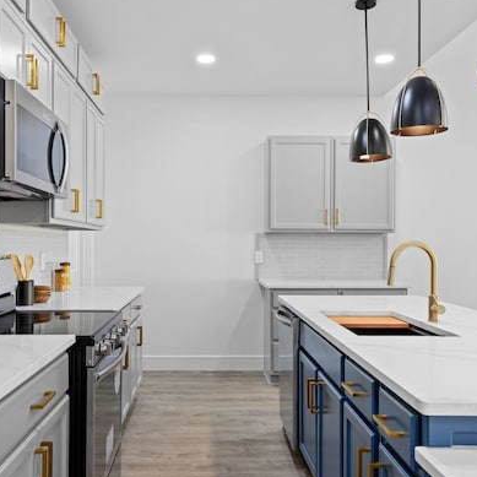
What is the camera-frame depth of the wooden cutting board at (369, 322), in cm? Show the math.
Opposite edges: (334, 321), (408, 322)
Physical size across the line of sight ≈ 35.9 cm
Apparent size = √((408 - 334)² + (322 - 321)²) = 74 px
Focal length ≈ 540 px
Distance from the camera = focal length · physical size / apparent size = 540 · 35.9 / 74 = 262.0 cm
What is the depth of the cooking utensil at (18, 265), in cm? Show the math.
Opposite edges: (13, 254), (22, 280)
Physical size across the line of sight ≈ 15.8 cm
Apparent size = √((22 - 13)² + (280 - 254)²) = 28 px
Distance from the camera = focal length · physical size / apparent size = 540 · 15.8 / 28 = 304.7 cm
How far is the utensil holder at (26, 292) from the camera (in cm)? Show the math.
Opposite edges: (24, 279), (24, 306)
Physical size across the line of sight ≈ 14.3 cm
Apparent size = 306 - 279 = 27 px
Distance from the camera = focal length · physical size / apparent size = 540 · 14.3 / 27 = 286.0 cm
